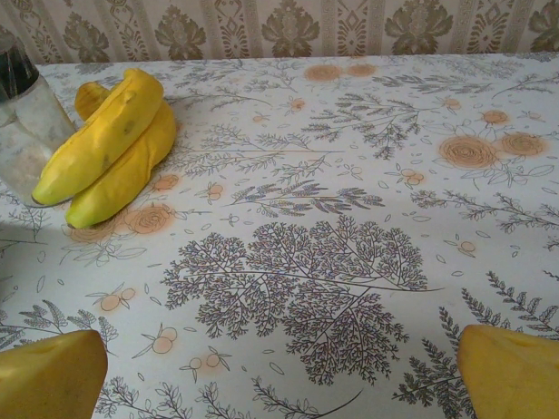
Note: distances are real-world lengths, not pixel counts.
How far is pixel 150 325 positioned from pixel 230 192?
110mm

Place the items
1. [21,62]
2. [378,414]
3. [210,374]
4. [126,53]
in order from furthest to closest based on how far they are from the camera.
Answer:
[126,53]
[21,62]
[210,374]
[378,414]

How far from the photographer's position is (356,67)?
38.4 centimetres

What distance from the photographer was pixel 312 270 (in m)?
0.211

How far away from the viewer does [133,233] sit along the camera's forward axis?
249 mm

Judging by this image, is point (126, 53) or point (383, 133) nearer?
point (383, 133)

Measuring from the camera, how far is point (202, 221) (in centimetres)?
24.9

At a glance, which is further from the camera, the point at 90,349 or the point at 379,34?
the point at 379,34

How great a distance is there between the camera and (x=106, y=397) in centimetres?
17.3

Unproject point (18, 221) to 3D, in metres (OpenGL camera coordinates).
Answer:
(-0.203, -0.010, -0.272)

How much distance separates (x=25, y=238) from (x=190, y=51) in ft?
1.021

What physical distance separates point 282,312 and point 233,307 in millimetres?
28

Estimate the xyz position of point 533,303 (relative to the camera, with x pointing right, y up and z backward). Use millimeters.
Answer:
(131, -49, -182)

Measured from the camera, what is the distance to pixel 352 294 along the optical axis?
19.8 centimetres

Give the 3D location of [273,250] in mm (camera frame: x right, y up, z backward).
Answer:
(-4, -26, -225)

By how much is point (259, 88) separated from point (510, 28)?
0.269 meters

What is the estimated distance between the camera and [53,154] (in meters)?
0.257

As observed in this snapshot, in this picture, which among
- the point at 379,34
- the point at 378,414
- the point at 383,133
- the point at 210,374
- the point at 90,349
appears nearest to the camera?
the point at 90,349

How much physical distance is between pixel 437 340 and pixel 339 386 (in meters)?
0.054

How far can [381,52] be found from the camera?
0.410m

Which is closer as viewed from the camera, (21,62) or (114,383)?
(114,383)

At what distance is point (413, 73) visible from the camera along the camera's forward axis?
362 millimetres

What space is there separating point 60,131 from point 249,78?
20.6cm
